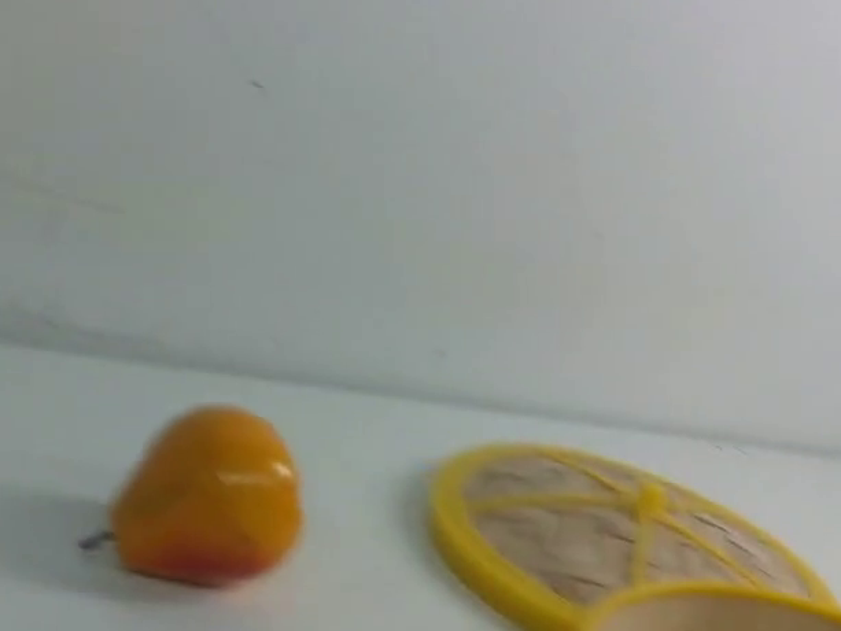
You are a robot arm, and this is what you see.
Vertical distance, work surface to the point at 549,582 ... 29 millimetres
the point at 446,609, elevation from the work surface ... 0 millimetres
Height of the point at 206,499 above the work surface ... 60 millimetres
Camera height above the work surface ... 296 millimetres
